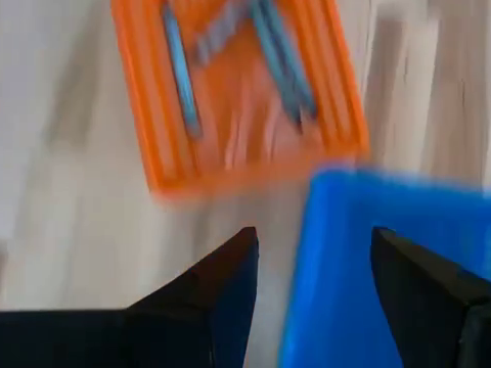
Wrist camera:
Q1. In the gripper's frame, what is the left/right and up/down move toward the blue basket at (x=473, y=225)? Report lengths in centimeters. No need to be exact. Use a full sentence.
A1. The sideways and vertical offset from the gripper's axis to the blue basket at (x=473, y=225) is 9 cm right and 3 cm down.

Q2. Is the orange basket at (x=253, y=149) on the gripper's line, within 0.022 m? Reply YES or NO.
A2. NO

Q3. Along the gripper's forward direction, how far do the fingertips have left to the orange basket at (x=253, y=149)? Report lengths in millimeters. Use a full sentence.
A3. The along-axis distance from the fingertips to the orange basket at (x=253, y=149) works out to 120 mm.

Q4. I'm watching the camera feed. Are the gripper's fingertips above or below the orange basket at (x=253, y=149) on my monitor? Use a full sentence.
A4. The gripper's fingertips appear below the orange basket at (x=253, y=149) in the picture.

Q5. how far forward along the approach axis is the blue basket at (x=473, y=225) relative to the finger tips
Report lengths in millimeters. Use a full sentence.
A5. The gripper's remaining advance to be level with the blue basket at (x=473, y=225) is 63 mm.

